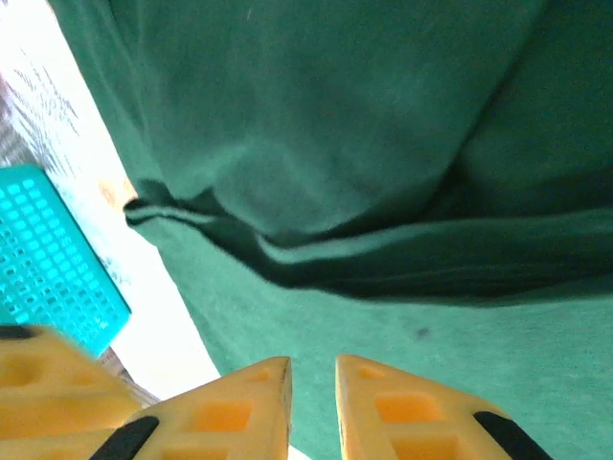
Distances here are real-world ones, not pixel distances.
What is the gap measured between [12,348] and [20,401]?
17 millimetres

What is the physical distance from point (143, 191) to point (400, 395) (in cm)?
19.3

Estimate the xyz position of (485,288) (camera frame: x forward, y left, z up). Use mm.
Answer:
(109, -51, -17)

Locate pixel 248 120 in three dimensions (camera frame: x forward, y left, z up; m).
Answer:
(0.135, 0.022, 0.040)

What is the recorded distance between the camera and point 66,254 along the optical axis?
370 mm

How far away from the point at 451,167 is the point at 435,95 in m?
0.021

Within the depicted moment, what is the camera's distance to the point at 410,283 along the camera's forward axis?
12.1 centimetres

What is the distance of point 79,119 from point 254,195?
0.634ft

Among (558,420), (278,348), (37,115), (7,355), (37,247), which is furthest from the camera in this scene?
(37,247)

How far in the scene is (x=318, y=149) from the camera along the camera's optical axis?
0.390 ft

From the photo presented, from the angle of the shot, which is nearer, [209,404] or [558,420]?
[209,404]

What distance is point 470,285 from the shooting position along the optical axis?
11.0 centimetres

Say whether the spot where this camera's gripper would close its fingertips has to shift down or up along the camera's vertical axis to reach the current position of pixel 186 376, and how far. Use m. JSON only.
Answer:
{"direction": "down", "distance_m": 0.128}

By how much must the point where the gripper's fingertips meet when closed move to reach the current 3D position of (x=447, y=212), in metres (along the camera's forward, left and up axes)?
(0.017, -0.040, 0.041)

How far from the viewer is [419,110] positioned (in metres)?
0.101

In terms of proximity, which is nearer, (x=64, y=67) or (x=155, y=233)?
(x=155, y=233)

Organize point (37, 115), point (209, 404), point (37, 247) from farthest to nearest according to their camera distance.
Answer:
point (37, 247) → point (37, 115) → point (209, 404)

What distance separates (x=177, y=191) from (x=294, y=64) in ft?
0.308

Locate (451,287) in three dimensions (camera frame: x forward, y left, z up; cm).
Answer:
(11.4, -4.3, -1.7)

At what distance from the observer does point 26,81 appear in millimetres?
288

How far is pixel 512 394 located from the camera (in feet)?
0.419

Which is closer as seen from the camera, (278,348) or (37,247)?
(278,348)

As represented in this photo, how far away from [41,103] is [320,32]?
0.285m

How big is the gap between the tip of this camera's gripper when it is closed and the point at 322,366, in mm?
101

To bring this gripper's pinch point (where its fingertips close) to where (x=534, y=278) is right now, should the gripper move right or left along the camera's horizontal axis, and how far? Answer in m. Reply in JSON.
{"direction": "right", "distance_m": 0.059}

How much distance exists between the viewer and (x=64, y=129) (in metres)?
0.287

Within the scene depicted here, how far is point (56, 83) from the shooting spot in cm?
25.5
